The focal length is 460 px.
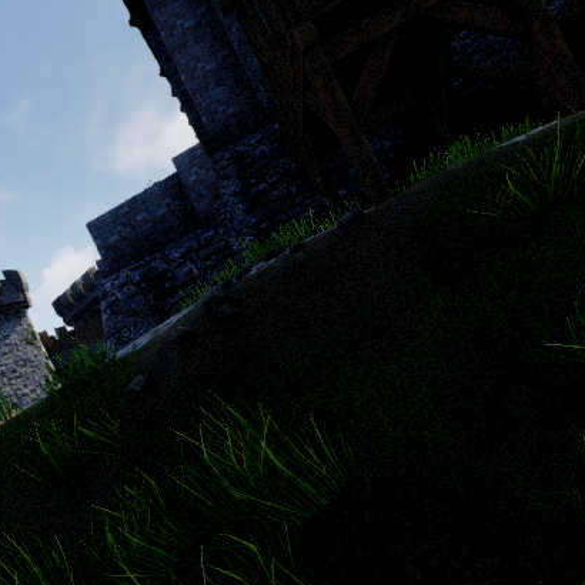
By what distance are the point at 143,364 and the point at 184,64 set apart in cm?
1311

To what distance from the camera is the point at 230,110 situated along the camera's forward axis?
14877 mm

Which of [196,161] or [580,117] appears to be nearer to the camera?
[580,117]

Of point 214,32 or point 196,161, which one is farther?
point 214,32

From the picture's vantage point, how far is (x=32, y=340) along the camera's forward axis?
3591 cm

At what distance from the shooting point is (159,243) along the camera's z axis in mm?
13793

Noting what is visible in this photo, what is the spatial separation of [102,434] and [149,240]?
10.6m

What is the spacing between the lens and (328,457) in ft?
8.76

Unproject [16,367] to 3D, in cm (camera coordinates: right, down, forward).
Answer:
(-2226, 591, 3381)

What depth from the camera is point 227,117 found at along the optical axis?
14.9m

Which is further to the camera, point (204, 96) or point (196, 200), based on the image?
point (204, 96)

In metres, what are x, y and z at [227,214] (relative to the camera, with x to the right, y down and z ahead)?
(-1.92, -2.18, 13.28)

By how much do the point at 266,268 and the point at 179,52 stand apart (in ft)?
42.6

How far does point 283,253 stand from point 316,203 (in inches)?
334

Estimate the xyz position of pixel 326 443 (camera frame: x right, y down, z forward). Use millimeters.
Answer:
(199, 933, 2778)

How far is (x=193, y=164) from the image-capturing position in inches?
538

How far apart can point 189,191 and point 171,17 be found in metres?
5.85

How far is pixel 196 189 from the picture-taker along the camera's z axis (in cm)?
1361

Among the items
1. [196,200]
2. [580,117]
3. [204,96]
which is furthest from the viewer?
[204,96]

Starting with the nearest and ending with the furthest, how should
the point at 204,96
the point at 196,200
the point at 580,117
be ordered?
1. the point at 580,117
2. the point at 196,200
3. the point at 204,96

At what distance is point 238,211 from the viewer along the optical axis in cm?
1329

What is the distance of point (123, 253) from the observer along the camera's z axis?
543 inches

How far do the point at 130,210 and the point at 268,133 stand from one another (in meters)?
4.73
